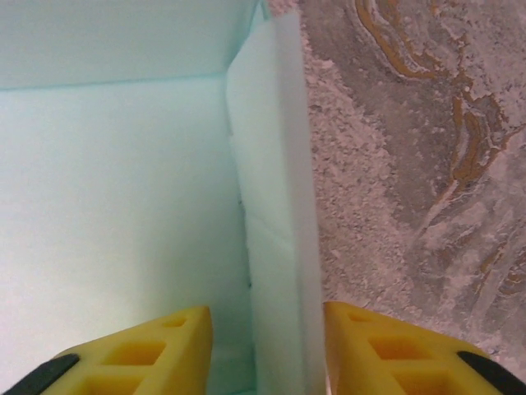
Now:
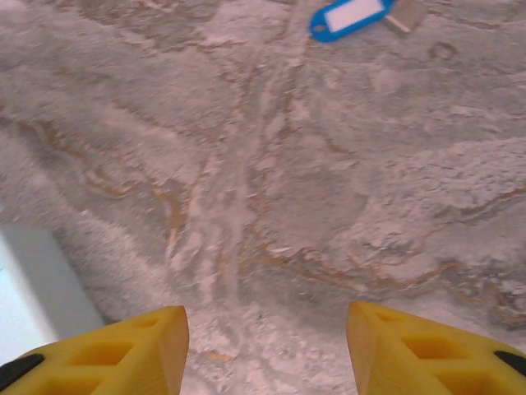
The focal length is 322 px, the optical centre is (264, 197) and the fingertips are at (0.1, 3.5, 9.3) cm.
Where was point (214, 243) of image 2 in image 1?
[497, 232]
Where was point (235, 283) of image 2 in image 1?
[491, 299]
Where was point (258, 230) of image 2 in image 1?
out of view
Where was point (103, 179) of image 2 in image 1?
[390, 23]
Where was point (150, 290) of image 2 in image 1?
[377, 259]
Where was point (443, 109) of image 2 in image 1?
out of view
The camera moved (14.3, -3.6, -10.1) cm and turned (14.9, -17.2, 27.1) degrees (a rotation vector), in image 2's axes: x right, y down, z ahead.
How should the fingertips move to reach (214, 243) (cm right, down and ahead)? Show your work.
Same point in image 1: (497, 232)
Lens distortion: small
Corrected for the turn = (497, 232) rotated by (-14.9, 17.2, -27.1) degrees = (705, 162)
Parallax in x = 705 - 214 = 491 px
Pixels from centre = 705 - 264 = 441 px
Depth = (focal length * move right - pixels from centre * move ahead) / parallax = (322 * 14.3 - 441 * (-10.1)) / 491 = (4604.6 - (-4454.1)) / 491 = 9058.7 / 491 = 18.4 cm
Right of the camera = (x - centre x) * depth / focal length = (214 - 264) * 18.4 / 322 = -2.9 cm
Down from the camera = (y - centre y) * depth / focal length = (243 - 197) * 18.4 / 322 = 2.6 cm
From the fingertips = (right, down, depth) - fingertips = (-2.9, 2.6, 18.4) - (0.1, 3.5, 9.3) = (-3.0, -0.9, 9.1) cm
Between the fingers? no
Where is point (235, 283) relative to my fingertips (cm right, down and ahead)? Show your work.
Same point in image 1: (491, 299)
Lens distortion: small
Corrected for the turn = (491, 299) rotated by (-14.9, 17.2, -27.1) degrees = (778, 249)
Parallax in x = 778 - 235 = 543 px
Pixels from centre = 778 - 264 = 514 px
Depth = (focal length * move right - pixels from centre * move ahead) / parallax = (322 * 14.3 - 514 * (-10.1)) / 543 = (4604.6 - (-5191.4)) / 543 = 9796 / 543 = 18.0 cm
Right of the camera = (x - centre x) * depth / focal length = (235 - 264) * 18.0 / 322 = -1.6 cm
Down from the camera = (y - centre y) * depth / focal length = (283 - 197) * 18.0 / 322 = 4.8 cm
From the fingertips = (right, down, depth) - fingertips = (-1.6, 4.8, 18.0) - (0.1, 3.5, 9.3) = (-1.7, 1.3, 8.7) cm
Between the fingers? no
